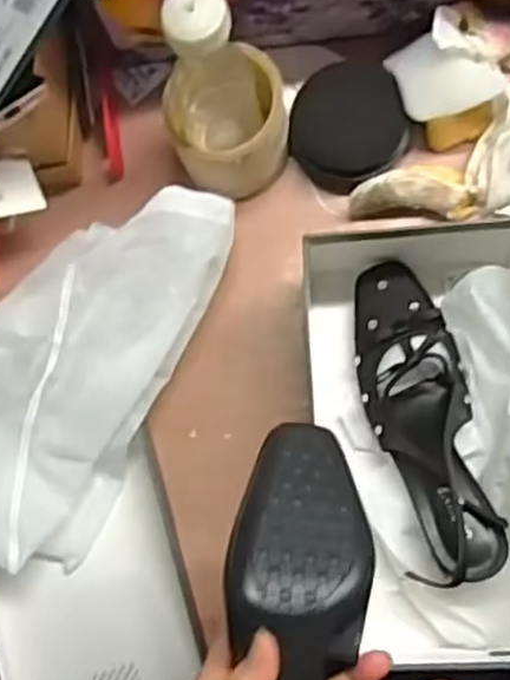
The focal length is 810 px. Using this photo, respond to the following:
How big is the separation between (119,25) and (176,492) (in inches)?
14.57

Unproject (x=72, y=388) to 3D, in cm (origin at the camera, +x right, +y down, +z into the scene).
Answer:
(-13.8, 3.7, 61.3)

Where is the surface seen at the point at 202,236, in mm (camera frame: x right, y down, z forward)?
(-38, -74, 601)

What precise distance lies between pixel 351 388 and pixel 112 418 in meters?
0.183

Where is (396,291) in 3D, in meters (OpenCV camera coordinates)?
(0.103, -0.035, 0.605)

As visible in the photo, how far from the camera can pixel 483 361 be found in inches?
23.33

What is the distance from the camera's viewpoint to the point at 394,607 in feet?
1.922

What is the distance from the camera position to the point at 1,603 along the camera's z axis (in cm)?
60.9

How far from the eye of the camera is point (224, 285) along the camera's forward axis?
2.172ft

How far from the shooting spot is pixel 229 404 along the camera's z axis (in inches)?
25.42

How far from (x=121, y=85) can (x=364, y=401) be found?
1.101ft

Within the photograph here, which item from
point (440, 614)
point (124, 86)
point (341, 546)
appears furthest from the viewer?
point (124, 86)

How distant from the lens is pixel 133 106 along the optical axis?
0.709m

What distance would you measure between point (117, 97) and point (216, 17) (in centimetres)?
21.1

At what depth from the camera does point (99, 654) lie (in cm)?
61.3

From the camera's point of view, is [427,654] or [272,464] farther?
[427,654]

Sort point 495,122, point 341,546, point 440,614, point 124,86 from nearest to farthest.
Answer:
point 341,546 < point 440,614 < point 495,122 < point 124,86

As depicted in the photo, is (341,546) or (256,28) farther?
(256,28)

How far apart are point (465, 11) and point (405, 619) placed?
449mm

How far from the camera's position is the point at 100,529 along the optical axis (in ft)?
2.061

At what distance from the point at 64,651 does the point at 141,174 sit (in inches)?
15.70

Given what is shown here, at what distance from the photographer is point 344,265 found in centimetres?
63.3

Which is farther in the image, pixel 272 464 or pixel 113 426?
pixel 113 426
